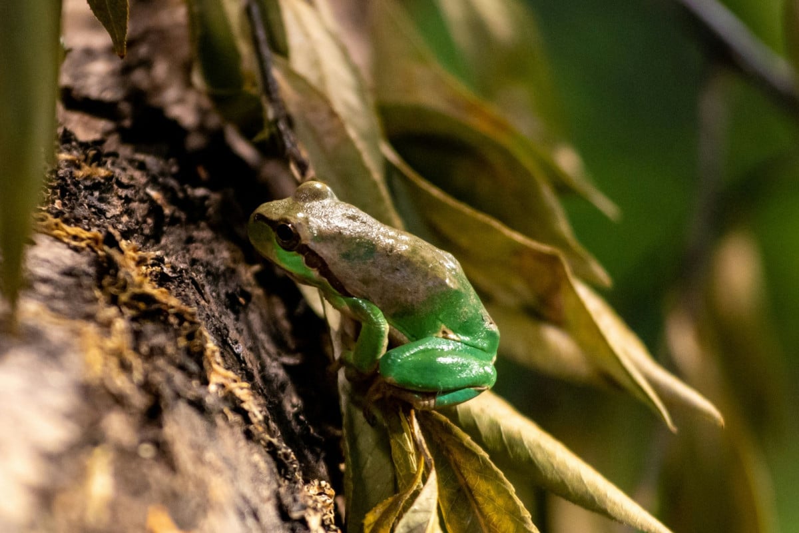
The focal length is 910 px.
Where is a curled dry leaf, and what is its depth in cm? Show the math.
Pixel: (542, 300)
Edges: (384, 152), (720, 420)
Span in pixels = √((720 − 384)² + (420 − 152)²) = 430 px
True span ≈ 5.9 cm
Depth = focal length × true span ÷ span in pixels = 910 × 5.9 ÷ 430 = 12.5 cm
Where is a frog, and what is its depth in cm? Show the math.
Pixel: (383, 295)
Edges: (268, 201), (491, 386)
Span in pixels = √((491 − 268)² + (386 − 201)²) = 290 px
True span ≈ 3.6 cm
Depth = focal length × true span ÷ span in pixels = 910 × 3.6 ÷ 290 = 11.3 cm
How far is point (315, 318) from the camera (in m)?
0.114
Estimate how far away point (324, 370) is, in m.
0.109
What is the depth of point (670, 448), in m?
0.168
